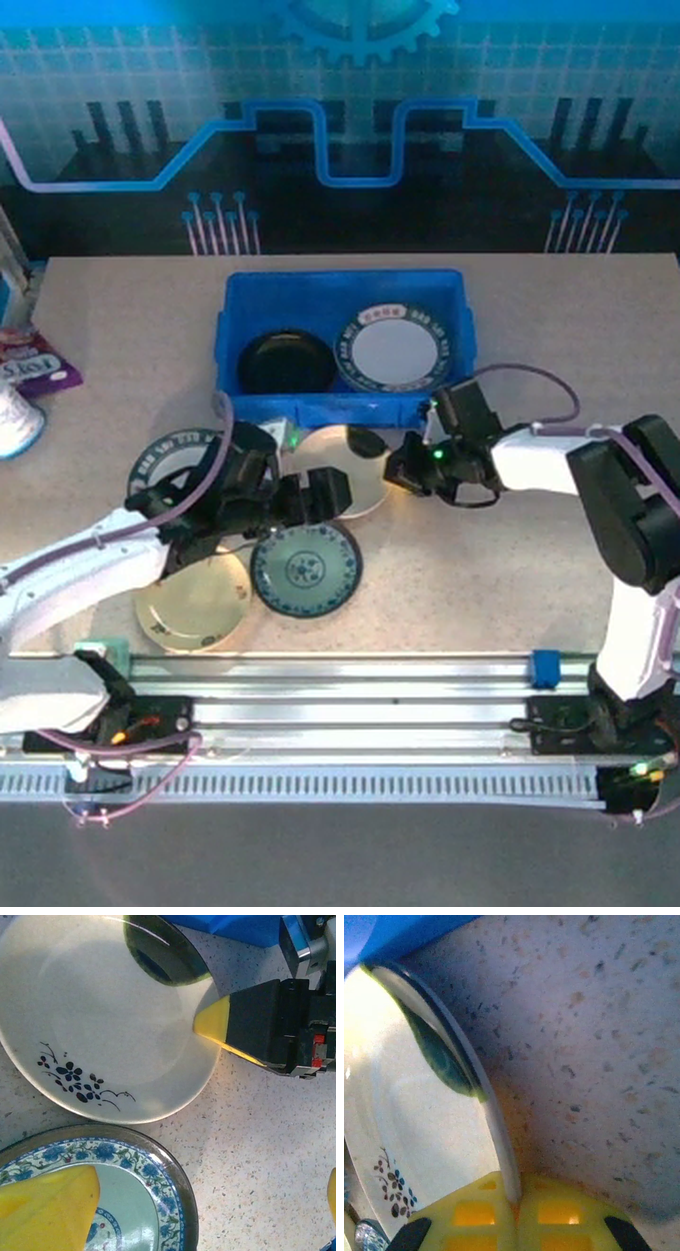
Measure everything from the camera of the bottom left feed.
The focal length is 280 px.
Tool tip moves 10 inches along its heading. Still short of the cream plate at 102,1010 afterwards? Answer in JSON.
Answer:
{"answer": false}
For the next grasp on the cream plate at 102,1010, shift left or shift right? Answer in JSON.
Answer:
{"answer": "left"}
